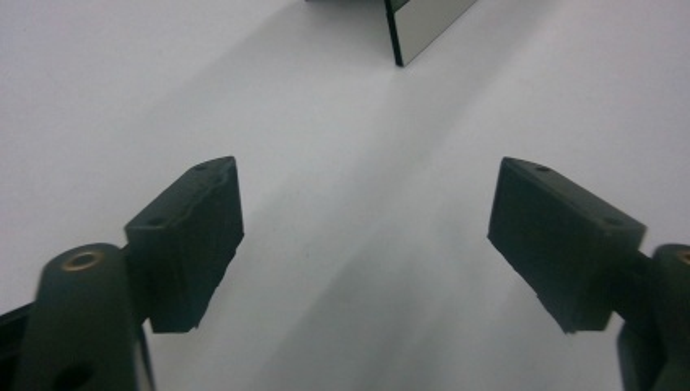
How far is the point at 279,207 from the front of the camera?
0.494 ft

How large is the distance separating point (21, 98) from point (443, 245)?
0.255 metres

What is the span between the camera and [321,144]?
0.548ft

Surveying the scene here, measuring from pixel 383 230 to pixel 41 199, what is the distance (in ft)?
0.531

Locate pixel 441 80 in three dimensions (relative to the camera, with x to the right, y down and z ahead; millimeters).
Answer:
(50, -59, 182)

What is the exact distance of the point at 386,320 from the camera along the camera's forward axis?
121mm

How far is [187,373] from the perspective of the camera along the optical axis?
11.8 cm

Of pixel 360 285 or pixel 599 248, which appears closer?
pixel 599 248

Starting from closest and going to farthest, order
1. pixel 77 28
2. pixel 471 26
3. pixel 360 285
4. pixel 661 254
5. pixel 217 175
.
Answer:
1. pixel 661 254
2. pixel 217 175
3. pixel 360 285
4. pixel 471 26
5. pixel 77 28

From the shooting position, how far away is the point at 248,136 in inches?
6.89

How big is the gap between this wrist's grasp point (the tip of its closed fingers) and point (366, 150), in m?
0.057

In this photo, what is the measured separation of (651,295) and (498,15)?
19.1 cm

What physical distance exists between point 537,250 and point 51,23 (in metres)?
0.339

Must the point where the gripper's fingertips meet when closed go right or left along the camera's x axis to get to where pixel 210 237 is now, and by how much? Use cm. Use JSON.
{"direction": "left", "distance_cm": 3.7}

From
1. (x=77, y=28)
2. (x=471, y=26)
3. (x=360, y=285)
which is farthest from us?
(x=77, y=28)

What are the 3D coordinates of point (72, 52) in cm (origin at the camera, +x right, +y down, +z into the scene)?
(-18.0, -9.4, 23.1)

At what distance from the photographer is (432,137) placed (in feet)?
0.531

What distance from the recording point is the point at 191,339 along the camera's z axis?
0.124 m

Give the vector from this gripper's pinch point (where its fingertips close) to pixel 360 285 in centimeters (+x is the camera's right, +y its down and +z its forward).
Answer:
(0.1, 3.7, 2.1)

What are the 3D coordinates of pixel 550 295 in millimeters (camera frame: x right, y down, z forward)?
(49, 24, 84)

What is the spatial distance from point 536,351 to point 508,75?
0.131m

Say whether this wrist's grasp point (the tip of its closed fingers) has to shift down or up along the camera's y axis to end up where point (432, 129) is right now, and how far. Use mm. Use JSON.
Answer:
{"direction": "up", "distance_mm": 26}

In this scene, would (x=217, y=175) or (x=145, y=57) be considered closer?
(x=217, y=175)

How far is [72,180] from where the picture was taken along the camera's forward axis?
17.1 cm

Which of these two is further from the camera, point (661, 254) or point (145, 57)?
point (145, 57)

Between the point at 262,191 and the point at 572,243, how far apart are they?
11.7cm

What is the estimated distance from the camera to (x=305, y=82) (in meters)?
0.192
